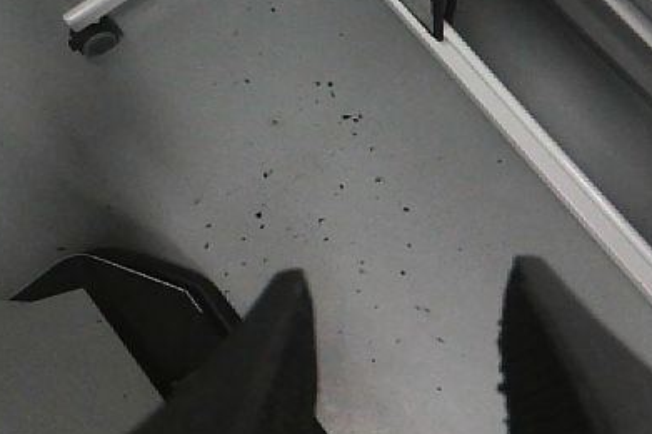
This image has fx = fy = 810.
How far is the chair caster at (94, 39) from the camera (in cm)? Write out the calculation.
Real size ≈ 7.3 cm
Edge pixels: (71, 50), (119, 28)
Size in pixels = √((119 − 71)² + (50 − 28)²) = 53 px
Depth = focal length × real size ÷ size in pixels = 810 × 7.3 ÷ 53 = 111.6 cm
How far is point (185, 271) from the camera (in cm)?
105.1
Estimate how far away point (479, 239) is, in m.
1.074
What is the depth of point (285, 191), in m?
1.104
